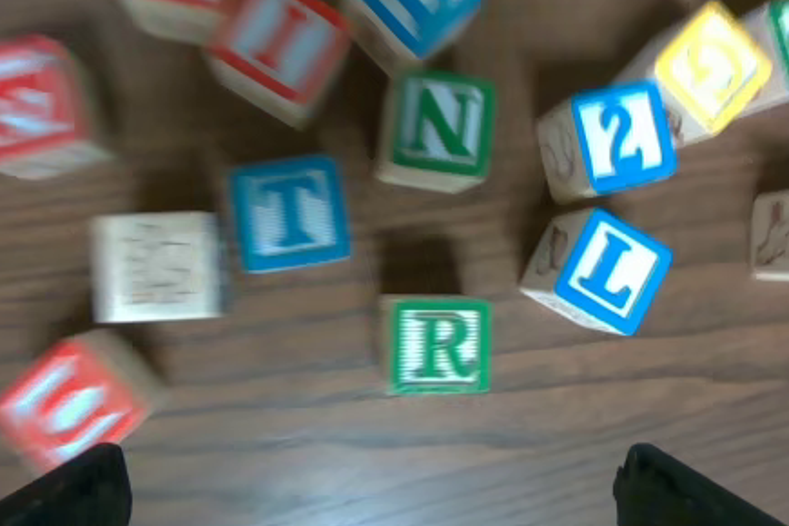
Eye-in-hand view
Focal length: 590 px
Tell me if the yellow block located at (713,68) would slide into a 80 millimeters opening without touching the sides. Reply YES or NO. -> YES
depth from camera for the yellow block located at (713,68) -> Maybe 18.3 centimeters.
